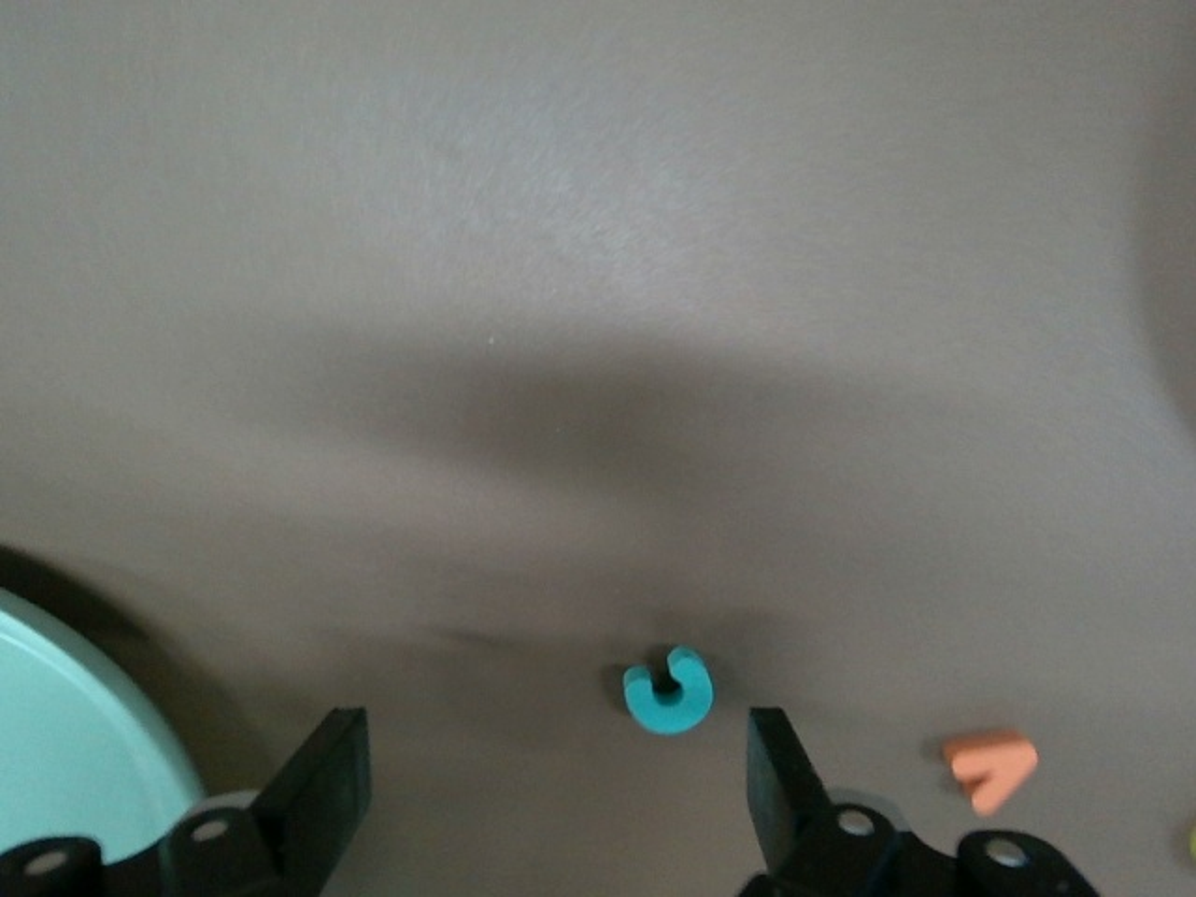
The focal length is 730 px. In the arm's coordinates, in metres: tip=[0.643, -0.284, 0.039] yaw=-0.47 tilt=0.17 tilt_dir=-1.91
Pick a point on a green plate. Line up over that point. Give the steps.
Green plate: pixel (94, 765)
Where the gripper would land: (563, 639)
Error right in the picture ≈ -0.132 m
Error up in the picture ≈ -0.030 m
Picture right, in the arm's axes = (cos(yaw), sin(yaw)) = (cos(-0.47), sin(-0.47)) = (0.892, -0.453)
Picture up, in the arm's axes = (-sin(yaw), cos(yaw)) = (0.453, 0.892)
Move = error right × picture right + error up × picture up = -0.132 × (0.892, -0.453) + (-0.030) × (0.453, 0.892) = (-0.131, 0.033) m
New position = tip + move = (0.643, -0.284) + (-0.131, 0.033) = (0.512, -0.251) m
Distance to move = √((-0.131)² + 0.033²) = 0.135 m
Lined up already (within 0.02 m)? 0.135 ≥ 0.02, so no
